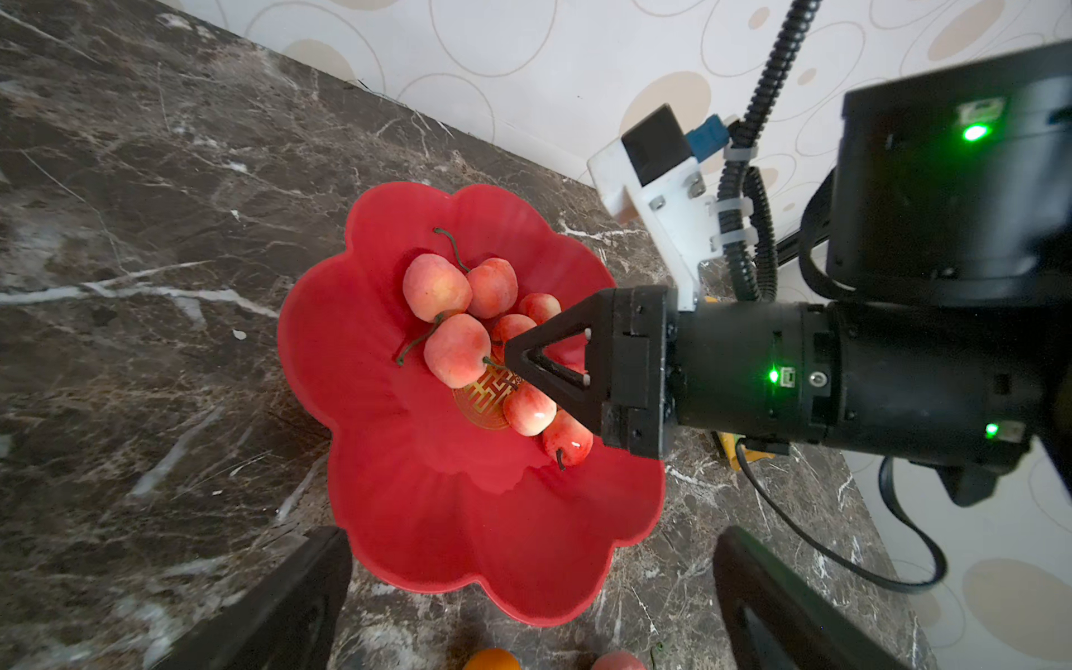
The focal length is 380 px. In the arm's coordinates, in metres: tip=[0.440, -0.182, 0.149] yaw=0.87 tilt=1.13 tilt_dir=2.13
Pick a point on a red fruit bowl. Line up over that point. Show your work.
Red fruit bowl: at (455, 506)
Spot straight below the gripper: (415, 564)
Gap right in the picture ≈ 0.029 m
Gap up in the picture ≈ 0.028 m
Picture right, in the arm's axes = (cos(yaw), sin(yaw)) = (cos(0.87), sin(0.87)) = (0.645, 0.764)
Picture up, in the arm's axes = (-sin(yaw), cos(yaw)) = (-0.764, 0.645)
Move = gap right * picture right + gap up * picture up = 0.029 * (0.645, 0.764) + 0.028 * (-0.764, 0.645) = (-0.003, 0.040) m
Goal = tip + move = (0.440, -0.182) + (-0.003, 0.040) = (0.437, -0.142) m
Distance to move = sqrt((-0.003)^2 + 0.040^2) = 0.040 m
Already lined up (within 0.02 m)? 0.040 >= 0.02, so no
